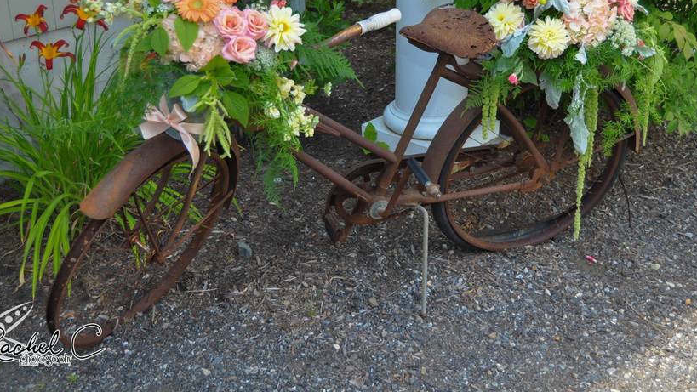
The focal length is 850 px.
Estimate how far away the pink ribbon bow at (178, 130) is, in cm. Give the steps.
Edge pixels: (140, 124), (199, 161)
Real size ≈ 20.2 cm
Size in the image = sqrt((199 - 140)^2 + (161 - 124)^2) = 70 px
Distance = focal length * real size / size in the image = 850 * 20.2 / 70 = 245.3 cm
